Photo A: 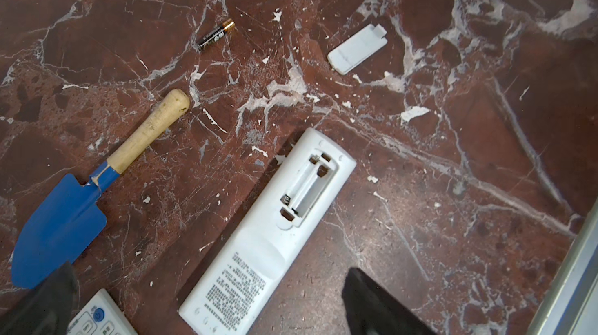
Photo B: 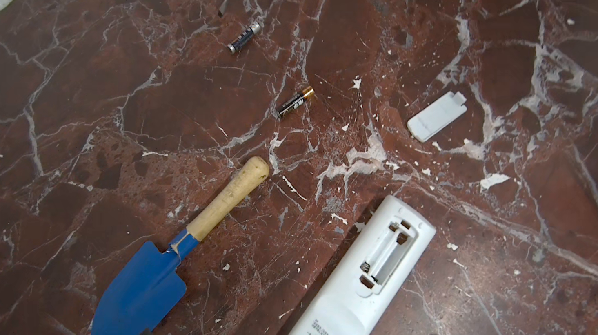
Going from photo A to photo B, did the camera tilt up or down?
up
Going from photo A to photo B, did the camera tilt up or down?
up
